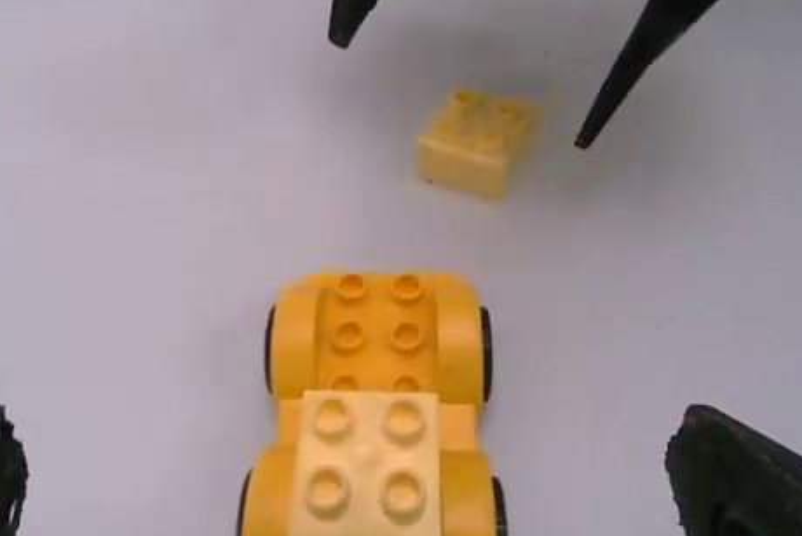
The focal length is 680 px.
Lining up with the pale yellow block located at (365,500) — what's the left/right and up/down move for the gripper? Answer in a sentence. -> To point right at the pale yellow block located at (365,500), I need to shift 0.2 inches to the right and 1.9 inches down.
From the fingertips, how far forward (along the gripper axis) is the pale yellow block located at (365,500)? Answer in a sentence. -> Moving straight along its axis, the tool tip reaches the level of the pale yellow block located at (365,500) after 1.2 inches.
